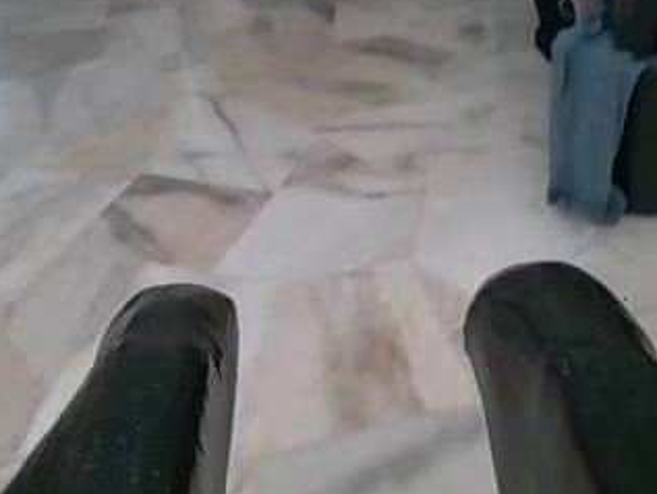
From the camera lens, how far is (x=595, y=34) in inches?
47.58

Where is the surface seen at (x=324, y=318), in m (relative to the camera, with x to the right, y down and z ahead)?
(-0.008, 0.107, 1.239)

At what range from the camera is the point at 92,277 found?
4.540ft

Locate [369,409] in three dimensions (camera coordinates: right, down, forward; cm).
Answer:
(5.3, 21.4, 109.5)

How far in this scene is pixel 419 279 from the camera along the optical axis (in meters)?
1.28

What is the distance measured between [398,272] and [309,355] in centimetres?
20.9

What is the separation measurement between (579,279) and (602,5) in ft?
4.07

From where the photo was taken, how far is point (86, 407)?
0.219 ft

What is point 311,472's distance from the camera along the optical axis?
40.59 inches

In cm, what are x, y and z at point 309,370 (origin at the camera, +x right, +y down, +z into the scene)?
(-2.8, 17.2, 116.2)

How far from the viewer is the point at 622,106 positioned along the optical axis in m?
1.18

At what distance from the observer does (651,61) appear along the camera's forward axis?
1170 mm

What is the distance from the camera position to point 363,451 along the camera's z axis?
41.21 inches

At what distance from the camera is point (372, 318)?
1.23 metres
